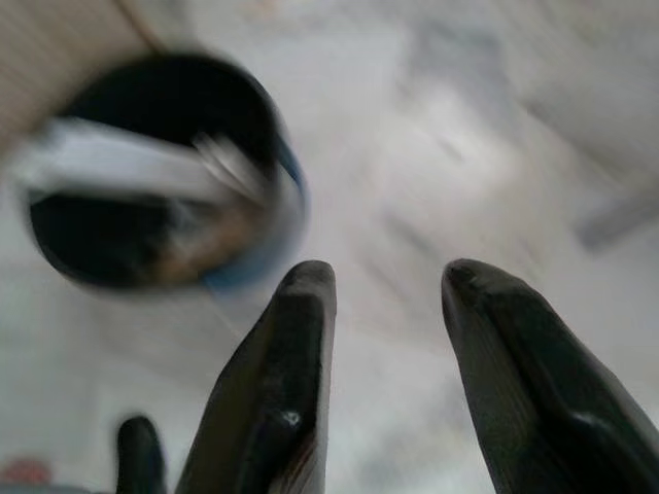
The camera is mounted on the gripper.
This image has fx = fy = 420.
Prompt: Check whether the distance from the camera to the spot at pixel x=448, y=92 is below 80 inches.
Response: Yep

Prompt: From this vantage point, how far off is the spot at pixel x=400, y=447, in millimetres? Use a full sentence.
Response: The spot at pixel x=400, y=447 is at a depth of 640 millimetres.

